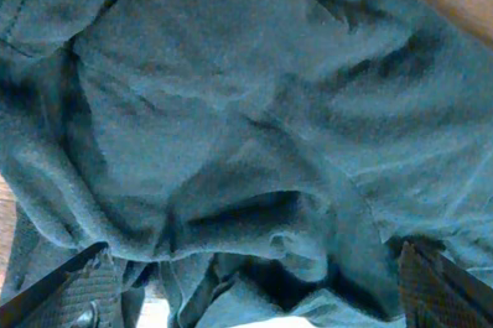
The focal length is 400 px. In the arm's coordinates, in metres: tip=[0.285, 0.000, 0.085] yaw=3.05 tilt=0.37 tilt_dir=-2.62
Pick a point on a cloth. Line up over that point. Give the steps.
Cloth: pixel (247, 119)
Where the gripper would land: (198, 149)
Gap right in the image ≈ 0.022 m
Gap up in the image ≈ 0.011 m
Image right, in the arm's axes = (cos(yaw), sin(yaw)) = (cos(3.05), sin(3.05)) = (-0.996, 0.091)
Image up, in the arm's axes = (-sin(yaw), cos(yaw)) = (-0.091, -0.996)
Move = gap right × image right + gap up × image up = 0.022 × (-0.996, 0.091) + 0.011 × (-0.091, -0.996) = (-0.023, -0.009) m
Target = tip + move = (0.285, 0.000) + (-0.023, -0.009) = (0.262, -0.009) m
Distance to move = √((-0.023)² + (-0.009)²) = 0.025 m
Lined up before the move (within 0.02 m)? 0.025 ≥ 0.02, so no
